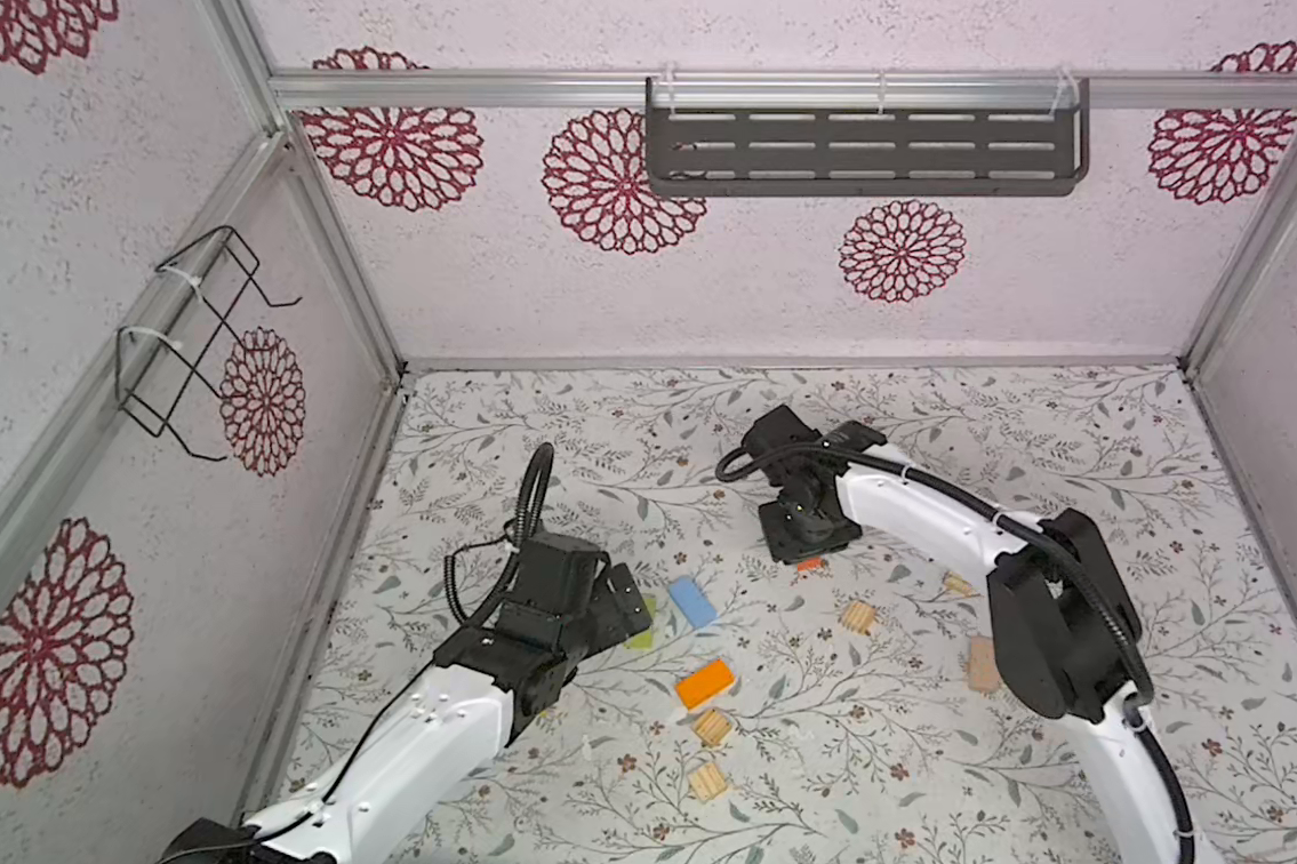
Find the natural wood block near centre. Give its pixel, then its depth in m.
(712, 727), 0.884 m
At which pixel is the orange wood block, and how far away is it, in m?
(695, 688), 0.926 m
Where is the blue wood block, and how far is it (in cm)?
(696, 605), 98.3 cm
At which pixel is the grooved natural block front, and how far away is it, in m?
(707, 781), 0.851 m
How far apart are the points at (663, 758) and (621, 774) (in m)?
0.045
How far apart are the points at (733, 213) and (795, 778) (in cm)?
68.5
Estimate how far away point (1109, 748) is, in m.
0.616
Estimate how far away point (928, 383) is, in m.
1.228
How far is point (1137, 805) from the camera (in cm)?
62.7
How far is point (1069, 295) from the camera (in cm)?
121.3
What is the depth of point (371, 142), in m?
1.011
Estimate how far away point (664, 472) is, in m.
1.116
